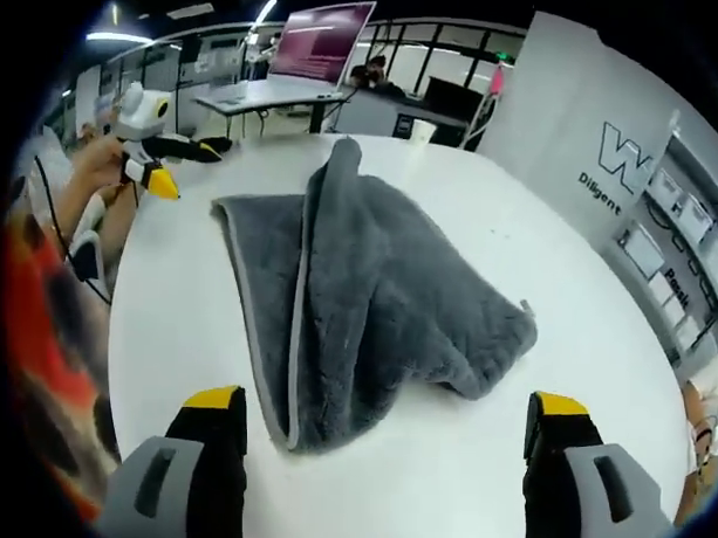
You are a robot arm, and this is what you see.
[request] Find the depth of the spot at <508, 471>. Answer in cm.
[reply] Maybe 13.6 cm.
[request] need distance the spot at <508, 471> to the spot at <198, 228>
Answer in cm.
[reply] My estimate is 44.0 cm.
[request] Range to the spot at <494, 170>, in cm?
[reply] The depth is 81.4 cm.
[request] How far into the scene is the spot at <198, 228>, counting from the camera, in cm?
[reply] Roughly 27.1 cm.
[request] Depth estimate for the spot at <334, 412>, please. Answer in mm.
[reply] Maybe 145 mm.
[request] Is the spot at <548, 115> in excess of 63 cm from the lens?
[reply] yes
